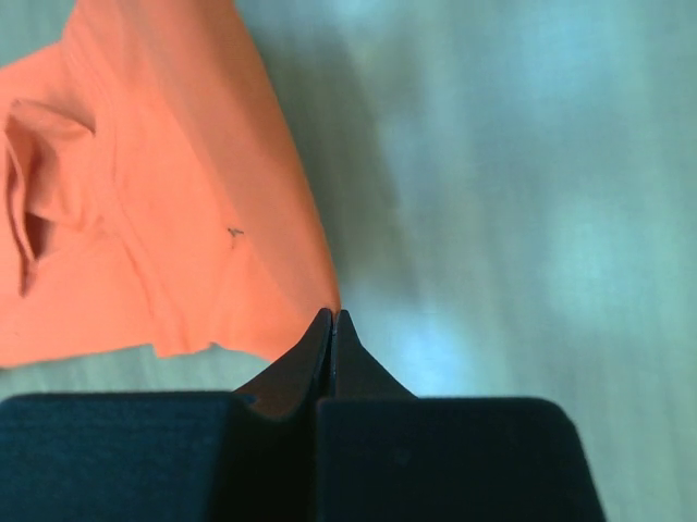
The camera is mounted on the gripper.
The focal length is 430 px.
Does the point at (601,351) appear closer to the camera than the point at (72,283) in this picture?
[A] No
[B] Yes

[B] Yes

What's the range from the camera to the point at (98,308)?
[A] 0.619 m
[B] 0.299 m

[B] 0.299 m

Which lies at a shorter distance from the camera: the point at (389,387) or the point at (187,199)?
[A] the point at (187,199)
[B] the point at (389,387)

[B] the point at (389,387)

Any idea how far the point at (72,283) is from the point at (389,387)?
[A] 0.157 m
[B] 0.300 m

[B] 0.300 m

